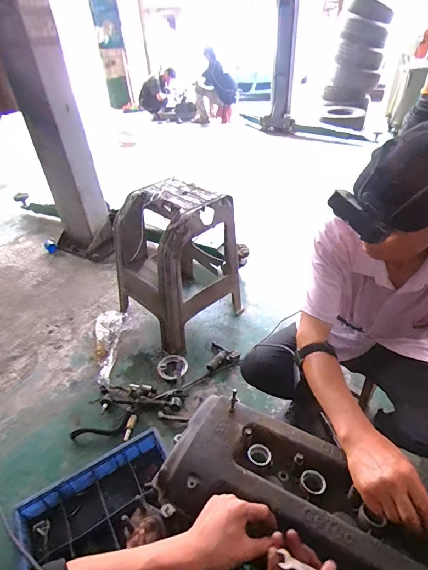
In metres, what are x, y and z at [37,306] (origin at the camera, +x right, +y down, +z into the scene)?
(-0.831, 0.102, 1.591)

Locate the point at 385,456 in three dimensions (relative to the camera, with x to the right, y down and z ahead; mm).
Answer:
(241, 241, 476)

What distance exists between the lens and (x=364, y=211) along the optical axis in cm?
49.9

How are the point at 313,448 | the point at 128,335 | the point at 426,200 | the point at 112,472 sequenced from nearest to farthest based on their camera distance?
the point at 426,200 < the point at 313,448 < the point at 112,472 < the point at 128,335

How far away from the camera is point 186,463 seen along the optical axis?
527 millimetres

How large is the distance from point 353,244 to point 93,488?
1.03 metres

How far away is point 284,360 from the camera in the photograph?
1006mm

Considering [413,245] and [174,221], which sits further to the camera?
[174,221]

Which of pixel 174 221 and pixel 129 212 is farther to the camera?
pixel 129 212

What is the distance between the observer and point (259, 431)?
0.56 meters

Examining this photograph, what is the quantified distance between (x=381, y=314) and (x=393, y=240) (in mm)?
297

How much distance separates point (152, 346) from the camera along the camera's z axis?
151.9 cm

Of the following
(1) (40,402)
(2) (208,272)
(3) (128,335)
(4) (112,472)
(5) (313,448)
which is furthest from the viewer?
(2) (208,272)

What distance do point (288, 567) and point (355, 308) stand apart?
0.58 m

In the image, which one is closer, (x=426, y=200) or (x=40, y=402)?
(x=426, y=200)

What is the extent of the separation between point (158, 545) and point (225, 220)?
1116 mm

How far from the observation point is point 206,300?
4.568ft

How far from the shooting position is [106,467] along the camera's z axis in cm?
103.7

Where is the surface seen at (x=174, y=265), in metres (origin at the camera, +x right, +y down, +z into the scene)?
(-0.143, -0.070, 1.212)

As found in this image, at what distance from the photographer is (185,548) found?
40.5cm

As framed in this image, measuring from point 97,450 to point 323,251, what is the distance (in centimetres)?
97.1

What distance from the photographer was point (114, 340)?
1.47 metres

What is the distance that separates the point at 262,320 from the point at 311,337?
34.97 inches
